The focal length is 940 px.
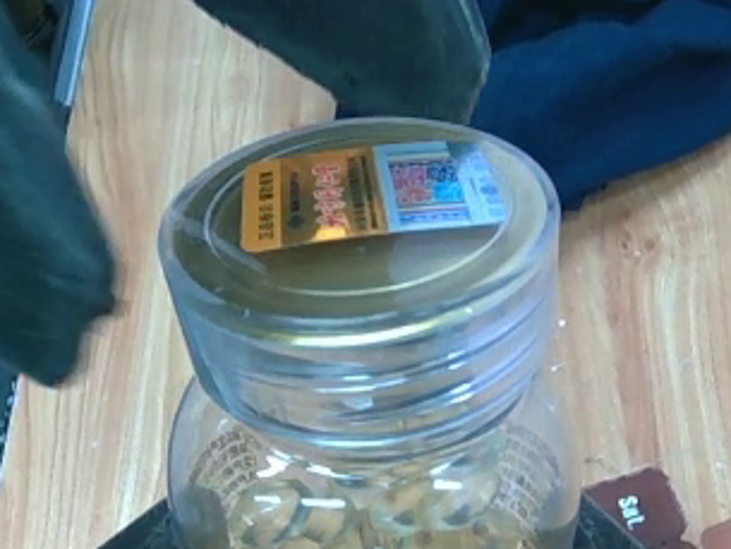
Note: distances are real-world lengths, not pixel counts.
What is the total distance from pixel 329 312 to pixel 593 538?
55mm

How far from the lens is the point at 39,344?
0.216 ft

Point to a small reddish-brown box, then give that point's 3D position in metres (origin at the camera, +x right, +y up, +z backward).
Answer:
(720, 538), at (0.128, -0.095, -0.320)

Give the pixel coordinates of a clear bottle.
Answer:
(365, 511)

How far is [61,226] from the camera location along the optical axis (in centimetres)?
6.2

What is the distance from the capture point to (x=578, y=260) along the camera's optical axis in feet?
1.380

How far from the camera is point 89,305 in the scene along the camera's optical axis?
0.210ft

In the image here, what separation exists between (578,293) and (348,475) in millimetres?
335

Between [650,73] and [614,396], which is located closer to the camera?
[614,396]

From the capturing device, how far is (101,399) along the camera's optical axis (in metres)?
0.400

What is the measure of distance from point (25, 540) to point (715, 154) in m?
0.353

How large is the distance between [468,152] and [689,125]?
1.189 feet

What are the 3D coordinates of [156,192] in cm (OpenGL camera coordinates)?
(-9.8, 3.8, -45.9)

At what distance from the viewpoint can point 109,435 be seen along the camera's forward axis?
39.1 cm

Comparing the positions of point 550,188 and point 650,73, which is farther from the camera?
point 650,73

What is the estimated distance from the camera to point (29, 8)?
0.492m

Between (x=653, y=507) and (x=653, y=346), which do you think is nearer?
(x=653, y=507)

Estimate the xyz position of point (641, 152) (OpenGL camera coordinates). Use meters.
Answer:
(0.124, 0.054, -0.419)

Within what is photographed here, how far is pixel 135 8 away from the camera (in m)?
0.528
